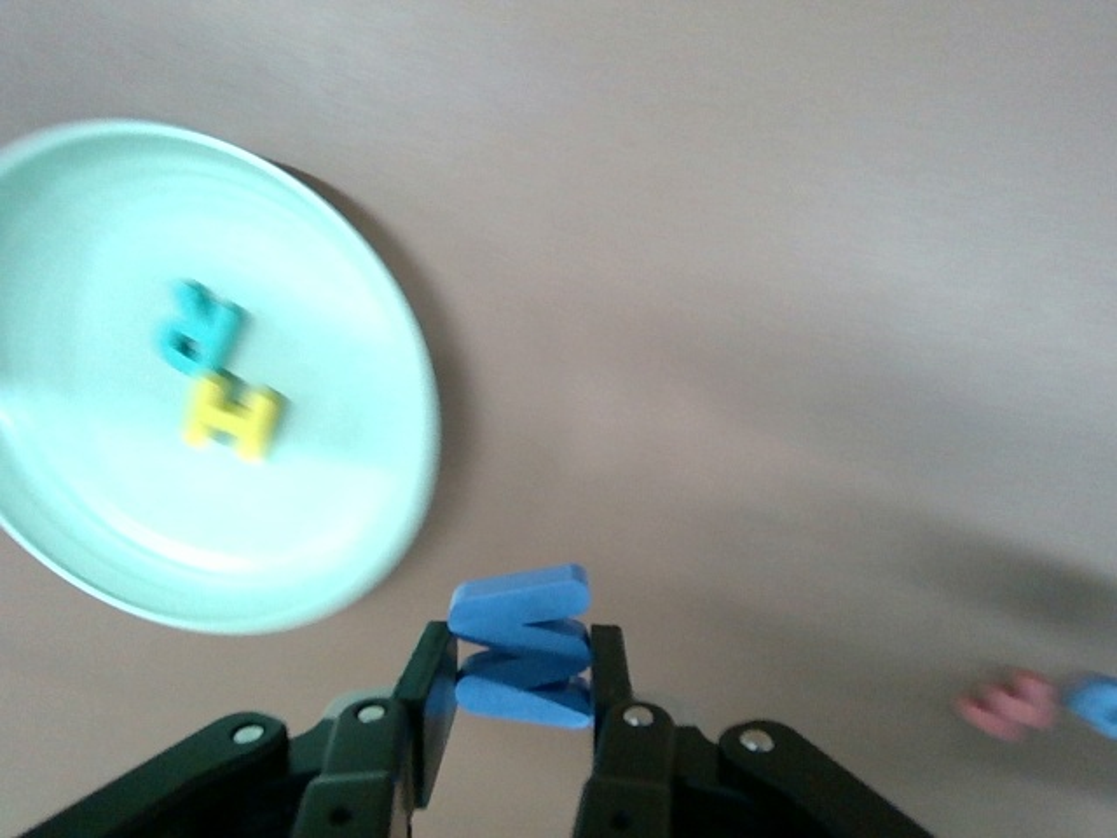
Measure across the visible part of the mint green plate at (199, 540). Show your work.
Real size ≈ 19.4 cm
Edges: (219, 142), (219, 631)
Size in the image = 631 − 142 = 489 px
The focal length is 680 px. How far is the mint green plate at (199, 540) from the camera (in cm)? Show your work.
Distance from the camera = focal length × real size / size in the image = 680 × 19.4 / 489 = 27.0 cm
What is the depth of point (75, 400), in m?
0.28
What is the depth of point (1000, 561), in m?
0.29
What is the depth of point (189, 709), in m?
0.34
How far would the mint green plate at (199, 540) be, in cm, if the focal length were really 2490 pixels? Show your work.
Distance from the camera = focal length × real size / size in the image = 2490 × 19.4 / 489 = 98.8 cm
